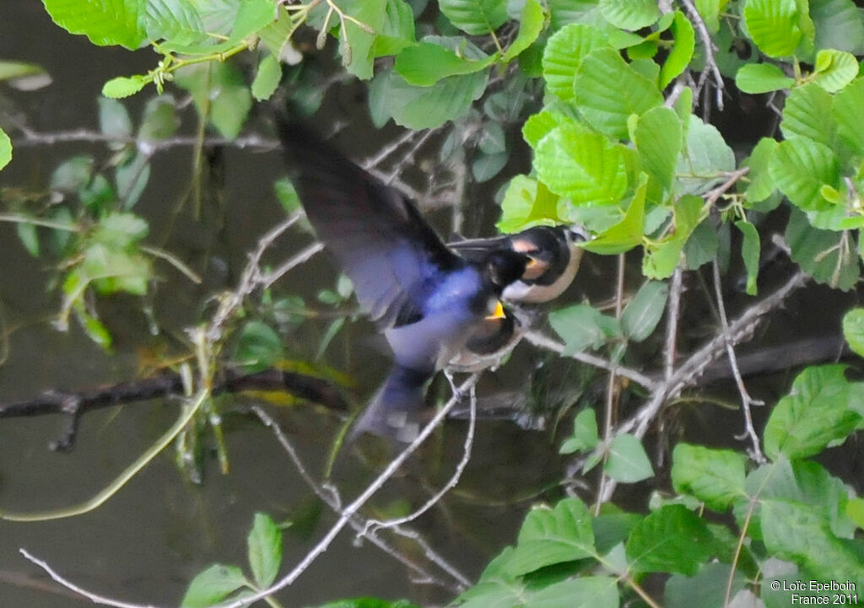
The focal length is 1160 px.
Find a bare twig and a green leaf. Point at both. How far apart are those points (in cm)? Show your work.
Bare twig: pixel (612, 383), depth ~ 75.6 cm
Green leaf: pixel (428, 99), depth ~ 62.3 cm
Offset across the image ~ 20.1 cm
Depth offset = 75.6 - 62.3 = 13.3 cm
Distance = sqrt(offset across the image**2 + depth offset**2) = sqrt(20.1**2 + 13.3**2) = 24.1 cm
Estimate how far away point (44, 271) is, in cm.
96.4
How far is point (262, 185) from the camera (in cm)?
95.3
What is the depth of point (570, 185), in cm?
48.5
